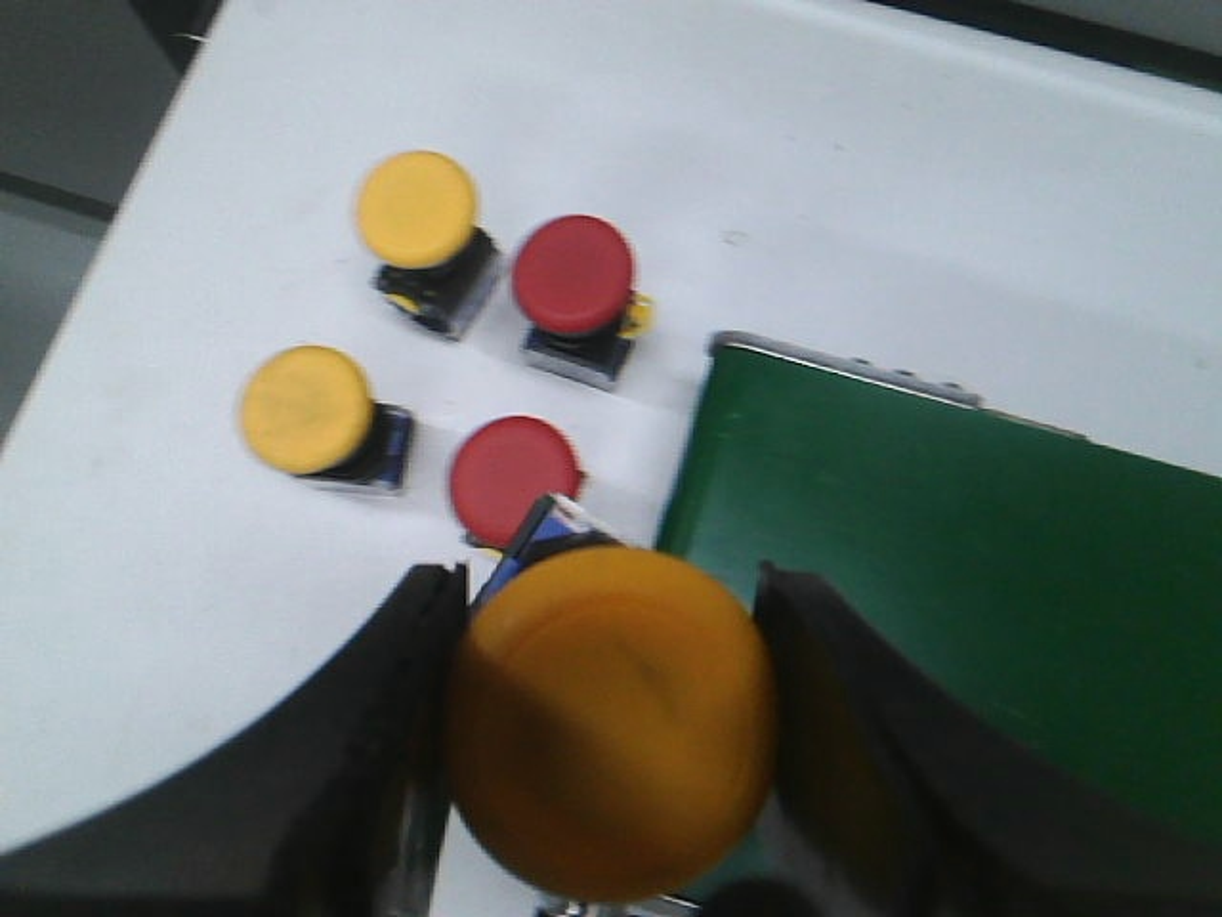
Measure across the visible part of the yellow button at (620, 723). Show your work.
Real size ≈ 3.6 cm
Edges: (447, 723), (774, 723)
Size in the image = 774 − 447 = 327 px
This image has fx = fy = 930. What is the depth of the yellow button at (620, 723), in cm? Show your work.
Depth = focal length × real size ÷ size in the image = 930 × 3.6 ÷ 327 = 10.2 cm
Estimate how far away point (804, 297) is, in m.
0.358
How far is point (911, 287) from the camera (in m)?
0.360
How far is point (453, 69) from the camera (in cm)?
38.3
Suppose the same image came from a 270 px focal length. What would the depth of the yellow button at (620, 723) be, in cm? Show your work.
Depth = focal length × real size ÷ size in the image = 270 × 3.6 ÷ 327 = 3.0 cm
